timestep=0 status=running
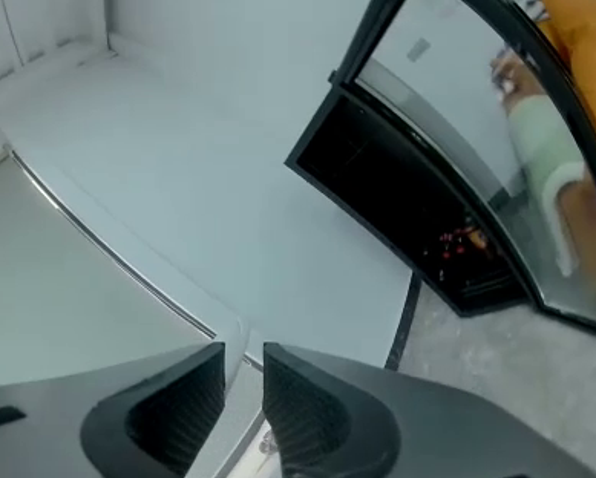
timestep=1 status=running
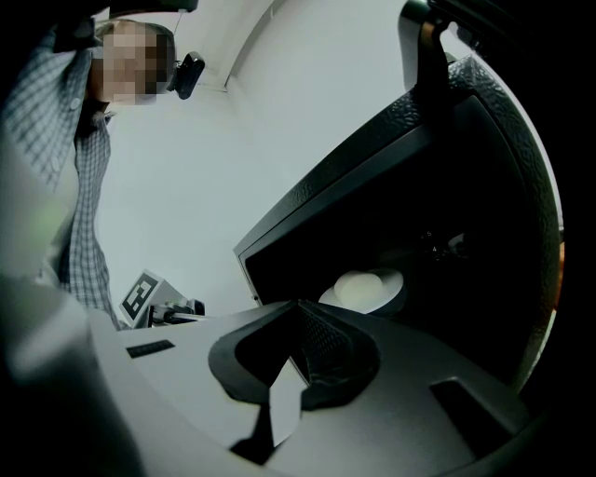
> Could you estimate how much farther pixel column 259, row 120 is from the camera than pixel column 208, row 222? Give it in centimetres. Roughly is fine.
22
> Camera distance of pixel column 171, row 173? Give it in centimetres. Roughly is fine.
48
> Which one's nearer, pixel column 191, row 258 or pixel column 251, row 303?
pixel column 191, row 258
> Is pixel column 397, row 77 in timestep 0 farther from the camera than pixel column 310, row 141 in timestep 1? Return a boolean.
False
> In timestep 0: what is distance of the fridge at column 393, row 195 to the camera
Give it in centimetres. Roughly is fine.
95
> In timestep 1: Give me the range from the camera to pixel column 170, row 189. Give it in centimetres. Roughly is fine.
46
